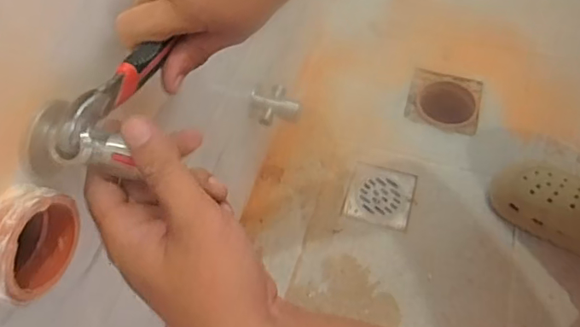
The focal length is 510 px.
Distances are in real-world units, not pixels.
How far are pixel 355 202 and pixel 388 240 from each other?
3.16 inches

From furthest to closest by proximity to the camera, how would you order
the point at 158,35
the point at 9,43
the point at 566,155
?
the point at 566,155 > the point at 158,35 > the point at 9,43

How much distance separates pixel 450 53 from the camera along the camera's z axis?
0.986 meters

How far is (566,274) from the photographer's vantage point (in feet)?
2.313

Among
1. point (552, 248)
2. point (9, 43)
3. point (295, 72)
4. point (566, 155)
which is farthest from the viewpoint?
point (295, 72)

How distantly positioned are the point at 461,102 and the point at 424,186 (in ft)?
0.621

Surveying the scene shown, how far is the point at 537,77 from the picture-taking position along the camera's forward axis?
935 millimetres

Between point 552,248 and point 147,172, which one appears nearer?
point 147,172

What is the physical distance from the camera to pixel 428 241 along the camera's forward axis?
2.489 feet

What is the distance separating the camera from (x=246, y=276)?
26.0 centimetres

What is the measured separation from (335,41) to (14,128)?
0.805 m

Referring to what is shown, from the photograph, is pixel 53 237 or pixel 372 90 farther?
pixel 372 90

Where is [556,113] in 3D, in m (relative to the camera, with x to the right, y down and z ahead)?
(0.465, -0.086, 0.859)

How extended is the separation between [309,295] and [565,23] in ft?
2.463

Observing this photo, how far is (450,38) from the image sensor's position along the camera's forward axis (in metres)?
1.008

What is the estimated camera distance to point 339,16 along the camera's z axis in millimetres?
1037

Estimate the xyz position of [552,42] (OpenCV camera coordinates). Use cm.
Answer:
(52.2, -24.1, 97.8)

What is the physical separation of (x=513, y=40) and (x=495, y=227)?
437 mm

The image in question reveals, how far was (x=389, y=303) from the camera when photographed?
709 millimetres

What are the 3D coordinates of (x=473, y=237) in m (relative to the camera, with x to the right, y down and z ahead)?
(0.278, 0.112, 0.757)

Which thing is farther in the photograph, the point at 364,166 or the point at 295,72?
the point at 295,72

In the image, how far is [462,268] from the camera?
2.401 feet

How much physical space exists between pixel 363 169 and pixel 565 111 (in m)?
0.374
